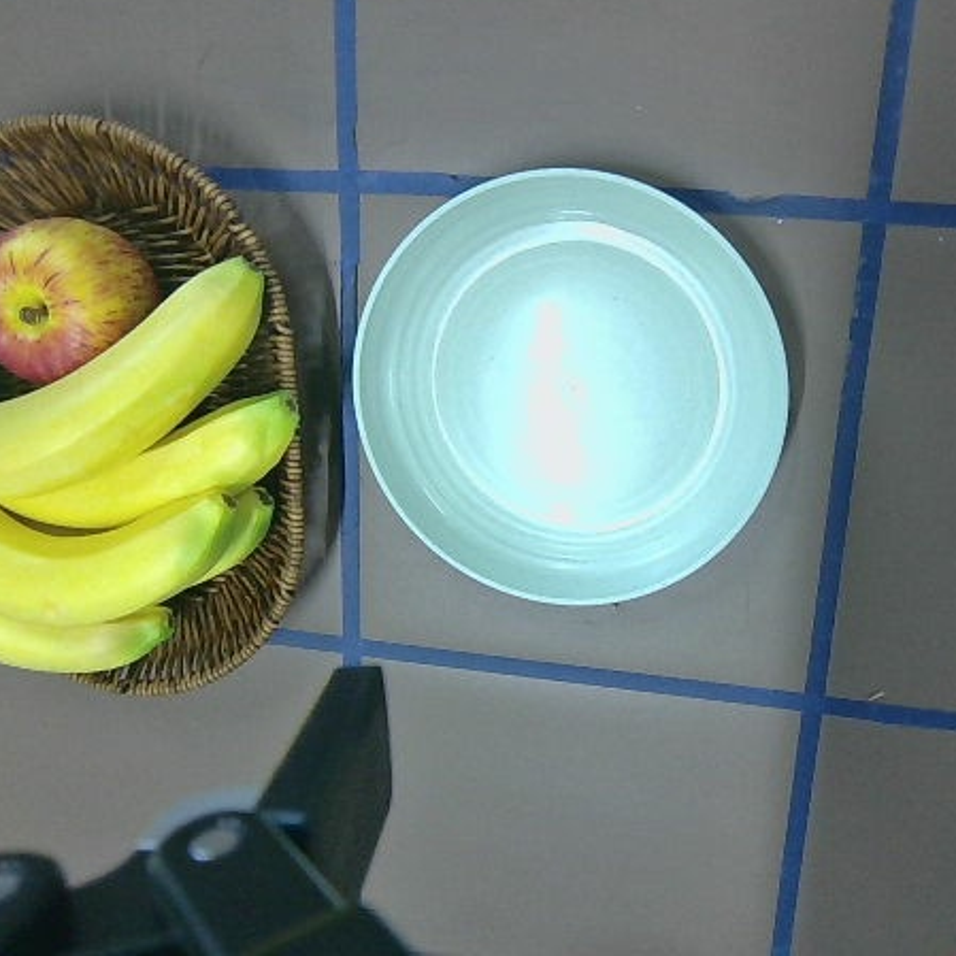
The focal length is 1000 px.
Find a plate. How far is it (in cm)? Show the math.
Pixel: (569, 360)
Edge pixels: (570, 169), (570, 603)
Apparent span = 603 - 169 = 434 px
Actual span ≈ 19.6 cm
Depth = focal length × actual span / apparent span = 1000 × 19.6 / 434 = 45.2 cm
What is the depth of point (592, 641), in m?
0.497
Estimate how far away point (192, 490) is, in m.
0.434
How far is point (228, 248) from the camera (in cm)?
44.9
